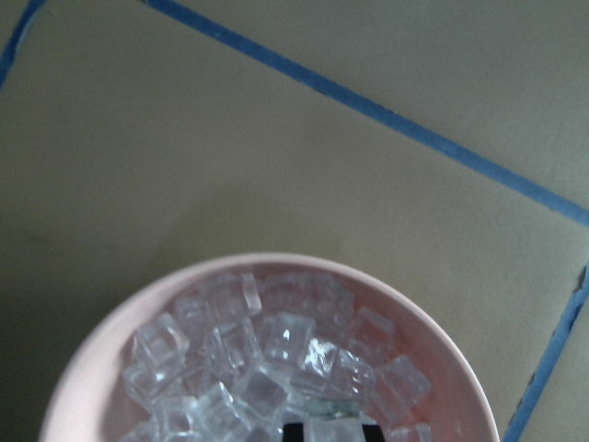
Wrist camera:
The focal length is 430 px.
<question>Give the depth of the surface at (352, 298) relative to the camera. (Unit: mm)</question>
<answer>219</answer>
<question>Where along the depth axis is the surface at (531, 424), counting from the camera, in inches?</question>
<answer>11.1</answer>
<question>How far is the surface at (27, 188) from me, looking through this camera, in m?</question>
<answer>0.279</answer>
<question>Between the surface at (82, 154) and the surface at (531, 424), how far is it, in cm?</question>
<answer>34.7</answer>
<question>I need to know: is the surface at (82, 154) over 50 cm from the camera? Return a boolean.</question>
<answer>false</answer>
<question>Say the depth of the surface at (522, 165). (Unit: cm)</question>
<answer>28.2</answer>
